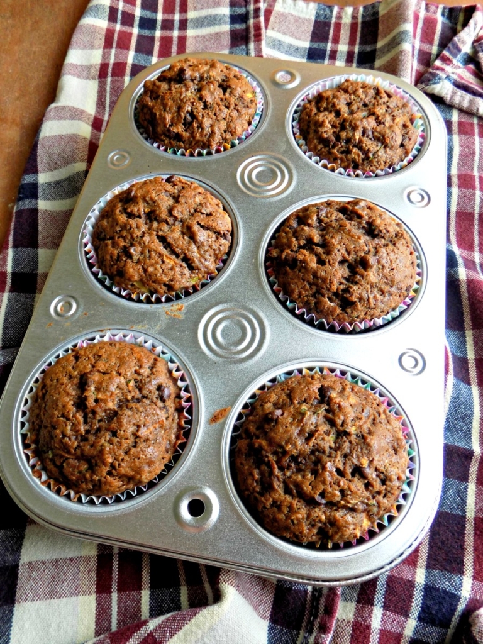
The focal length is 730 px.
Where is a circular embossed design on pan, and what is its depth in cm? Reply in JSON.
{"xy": [233, 333], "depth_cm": 29.8}
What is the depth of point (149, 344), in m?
0.298
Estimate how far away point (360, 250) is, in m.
0.305
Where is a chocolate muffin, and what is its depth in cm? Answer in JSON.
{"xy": [319, 460], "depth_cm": 26.7}
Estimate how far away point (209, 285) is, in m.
0.309
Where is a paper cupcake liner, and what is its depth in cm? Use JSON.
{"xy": [385, 404], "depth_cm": 28.4}
